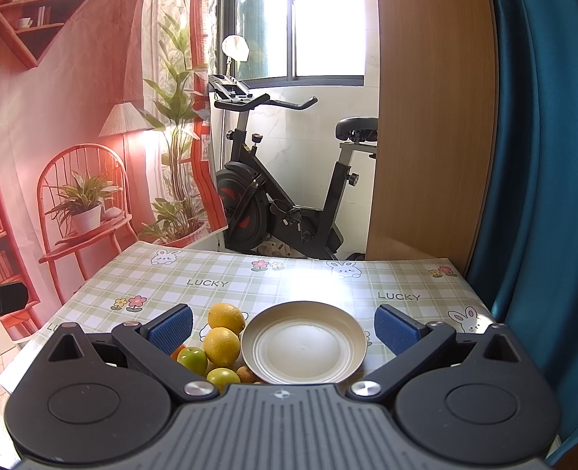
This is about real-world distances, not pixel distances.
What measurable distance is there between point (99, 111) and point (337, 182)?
0.982m

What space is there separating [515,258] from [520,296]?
8.9cm

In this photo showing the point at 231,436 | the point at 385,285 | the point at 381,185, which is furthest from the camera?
the point at 381,185

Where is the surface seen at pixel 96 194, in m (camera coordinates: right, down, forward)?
(-0.719, -0.155, 0.890)

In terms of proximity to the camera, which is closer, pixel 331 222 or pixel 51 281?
pixel 51 281

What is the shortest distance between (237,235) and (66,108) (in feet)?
3.543

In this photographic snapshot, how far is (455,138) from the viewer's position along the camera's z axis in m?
0.589

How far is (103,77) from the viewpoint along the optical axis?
2.517 ft

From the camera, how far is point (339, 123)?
3.132 ft

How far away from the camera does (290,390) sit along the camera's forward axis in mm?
56

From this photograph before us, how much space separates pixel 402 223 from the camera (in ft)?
2.418

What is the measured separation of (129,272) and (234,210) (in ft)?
3.019

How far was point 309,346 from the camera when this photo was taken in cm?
43.0

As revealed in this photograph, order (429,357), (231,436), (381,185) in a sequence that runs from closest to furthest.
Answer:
1. (231,436)
2. (429,357)
3. (381,185)

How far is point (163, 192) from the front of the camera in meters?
1.217

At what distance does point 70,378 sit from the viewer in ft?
0.153

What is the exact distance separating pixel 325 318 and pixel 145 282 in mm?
403

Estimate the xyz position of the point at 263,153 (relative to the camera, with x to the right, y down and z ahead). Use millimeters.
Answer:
(-152, -482, 1647)

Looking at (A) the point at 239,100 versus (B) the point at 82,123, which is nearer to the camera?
(B) the point at 82,123

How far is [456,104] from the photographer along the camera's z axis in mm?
558

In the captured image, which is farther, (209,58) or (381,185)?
(209,58)

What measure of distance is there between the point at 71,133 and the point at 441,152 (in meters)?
1.148

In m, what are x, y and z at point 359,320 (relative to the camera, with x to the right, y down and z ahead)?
(0.127, 0.153, 0.486)
